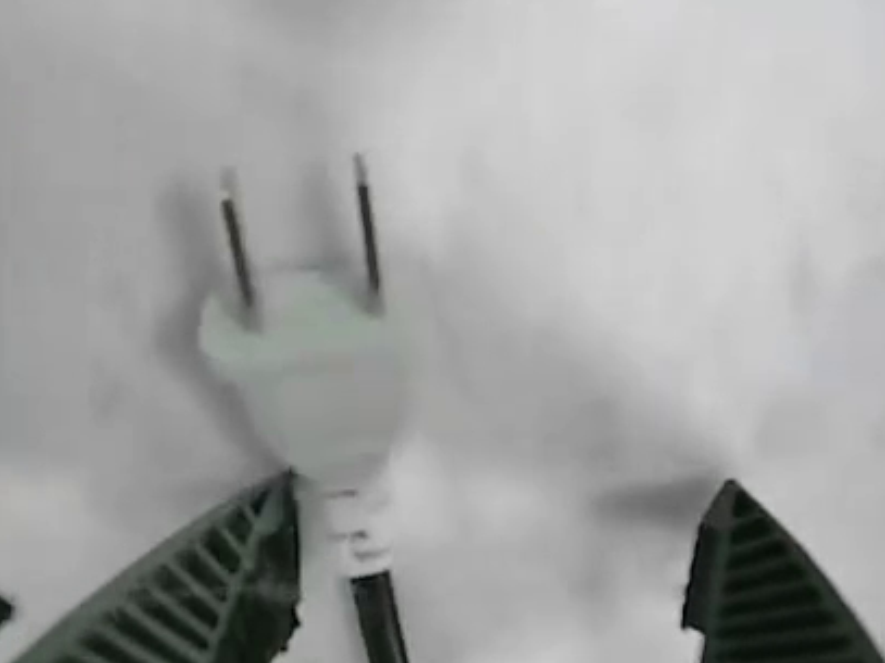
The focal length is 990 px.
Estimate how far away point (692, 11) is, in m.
0.10
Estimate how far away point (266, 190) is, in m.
0.11
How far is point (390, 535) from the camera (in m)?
0.13
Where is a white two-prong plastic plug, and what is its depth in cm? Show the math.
Pixel: (307, 346)
Edge pixels: (234, 387), (404, 351)
Size in pixels = √((404 - 234)² + (387 - 351)²) = 174 px
True size ≈ 2.1 cm
Depth = focal length · true size / size in pixels = 990 · 2.1 / 174 = 11.9 cm
